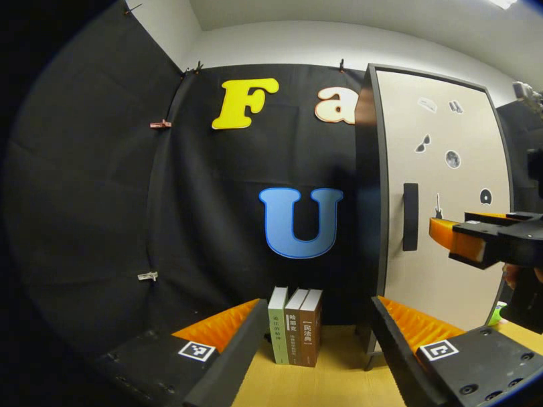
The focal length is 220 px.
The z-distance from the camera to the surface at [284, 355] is 490 millimeters.
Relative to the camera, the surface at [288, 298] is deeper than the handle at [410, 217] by 270 millimeters.
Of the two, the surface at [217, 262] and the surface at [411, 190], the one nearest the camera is the surface at [411, 190].
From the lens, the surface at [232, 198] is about 837 millimeters away.
